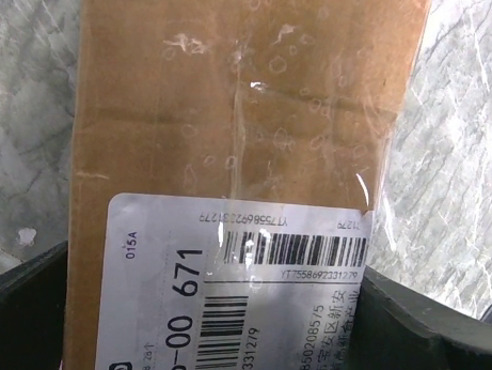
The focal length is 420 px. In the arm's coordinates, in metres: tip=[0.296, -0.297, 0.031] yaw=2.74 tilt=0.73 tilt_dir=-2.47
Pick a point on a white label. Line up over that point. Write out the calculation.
White label: pixel (229, 299)
Where the gripper would land: (200, 251)
Gap right in the image ≈ -0.012 m, ignoring height (the point only appears right of the landing spot because of the viewpoint)
Gap up in the image ≈ 0.009 m, ignoring height (the point only appears below the landing spot because of the viewpoint)
Image right, in the arm's axes = (cos(yaw), sin(yaw)) = (cos(2.74), sin(2.74)) = (-0.920, 0.391)
Image up, in the arm's axes = (-sin(yaw), cos(yaw)) = (-0.391, -0.920)
Move = gap right × image right + gap up × image up = -0.012 × (-0.920, 0.391) + 0.009 × (-0.391, -0.920) = (0.008, -0.013) m
Goal = tip + move = (0.296, -0.297) + (0.008, -0.013) = (0.304, -0.310) m
Length of the move = √(0.008² + (-0.013)²) = 0.015 m
Lined up before moving (within 0.02 m)? 0.015 < 0.02, so yes
